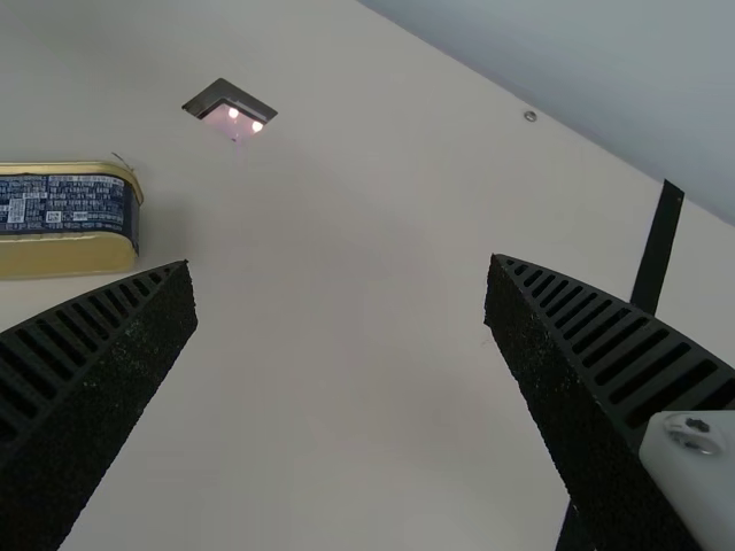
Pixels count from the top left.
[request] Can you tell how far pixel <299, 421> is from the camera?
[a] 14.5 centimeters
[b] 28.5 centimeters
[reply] b
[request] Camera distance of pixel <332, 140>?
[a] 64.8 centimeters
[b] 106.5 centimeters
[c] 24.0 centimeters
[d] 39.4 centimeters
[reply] d
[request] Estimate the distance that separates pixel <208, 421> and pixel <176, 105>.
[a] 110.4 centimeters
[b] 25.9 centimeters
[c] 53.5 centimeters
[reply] b
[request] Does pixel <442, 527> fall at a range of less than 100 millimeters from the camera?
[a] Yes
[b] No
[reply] b
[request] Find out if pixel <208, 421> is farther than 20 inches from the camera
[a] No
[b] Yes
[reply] a
